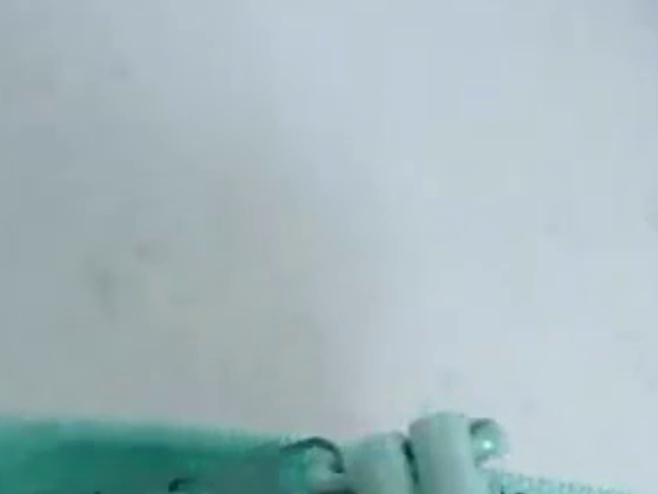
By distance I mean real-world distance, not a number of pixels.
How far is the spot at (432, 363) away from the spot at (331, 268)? 0.050 m
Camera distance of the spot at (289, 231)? 0.381 m
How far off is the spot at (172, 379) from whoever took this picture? 0.351 m
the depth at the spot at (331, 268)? 0.379 m
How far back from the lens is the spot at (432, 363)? 0.374 m
